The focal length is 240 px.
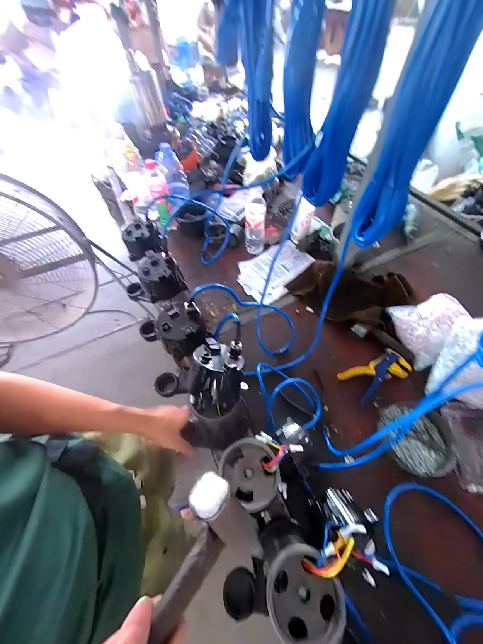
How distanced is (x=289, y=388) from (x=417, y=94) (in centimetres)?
54.4

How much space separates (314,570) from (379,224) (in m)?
0.460

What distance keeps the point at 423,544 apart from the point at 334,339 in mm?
430

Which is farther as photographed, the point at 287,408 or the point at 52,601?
the point at 287,408

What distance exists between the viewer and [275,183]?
1.032 meters

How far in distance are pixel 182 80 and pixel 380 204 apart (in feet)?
2.883

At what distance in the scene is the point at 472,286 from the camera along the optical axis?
0.748 m

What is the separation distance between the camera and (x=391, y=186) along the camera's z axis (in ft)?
1.007

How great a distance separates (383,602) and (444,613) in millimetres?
91

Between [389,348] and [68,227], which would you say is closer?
[389,348]

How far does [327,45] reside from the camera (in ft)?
1.647

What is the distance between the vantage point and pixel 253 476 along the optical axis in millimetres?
368

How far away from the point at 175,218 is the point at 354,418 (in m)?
0.882

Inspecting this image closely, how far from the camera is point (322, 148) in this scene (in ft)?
1.238

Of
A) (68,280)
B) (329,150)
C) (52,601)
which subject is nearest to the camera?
(52,601)

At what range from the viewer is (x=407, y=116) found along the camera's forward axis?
0.860 ft

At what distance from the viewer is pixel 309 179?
0.428 m

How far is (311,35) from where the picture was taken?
295mm

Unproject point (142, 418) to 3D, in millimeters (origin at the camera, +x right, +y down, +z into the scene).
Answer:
(-174, 169, 422)

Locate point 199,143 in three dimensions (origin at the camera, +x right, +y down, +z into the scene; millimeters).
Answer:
(-209, -889, 1206)

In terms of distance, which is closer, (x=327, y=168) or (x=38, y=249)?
(x=327, y=168)

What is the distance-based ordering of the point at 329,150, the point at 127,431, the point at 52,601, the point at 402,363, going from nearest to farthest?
1. the point at 52,601
2. the point at 329,150
3. the point at 127,431
4. the point at 402,363

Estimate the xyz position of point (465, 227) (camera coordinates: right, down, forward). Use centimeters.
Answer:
(84.5, -35.6, 91.3)
